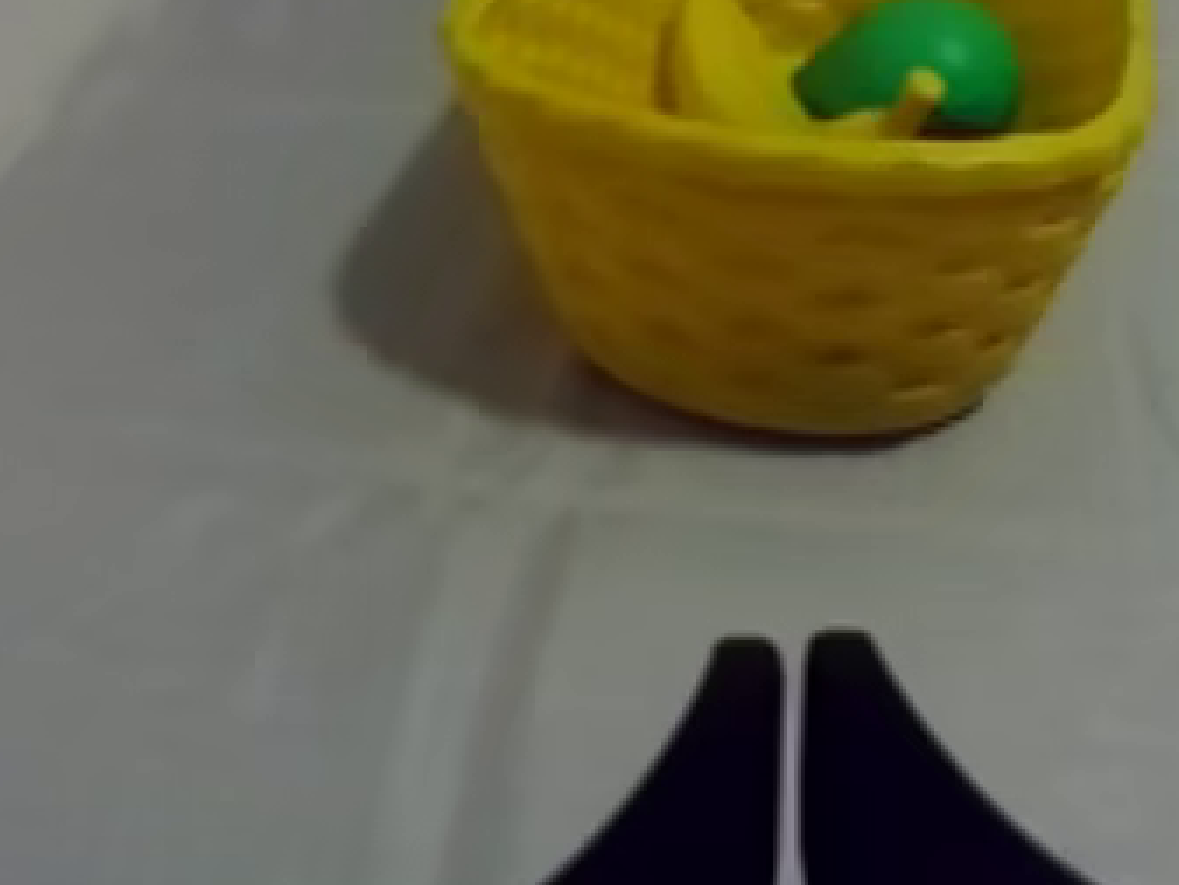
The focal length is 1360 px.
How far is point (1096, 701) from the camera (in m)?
0.325
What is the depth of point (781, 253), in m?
0.321
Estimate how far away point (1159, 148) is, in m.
0.505
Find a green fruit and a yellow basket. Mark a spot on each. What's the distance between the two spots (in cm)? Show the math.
Green fruit: pixel (925, 29), depth ≈ 44.3 cm
Yellow basket: pixel (795, 278), depth ≈ 32.7 cm
Offset across the image ≈ 10.0 cm
Depth offset = 44.3 - 32.7 = 11.6 cm
Distance = √(offset across the image² + depth offset²) = √(10.0² + 11.6²) = 15.3 cm
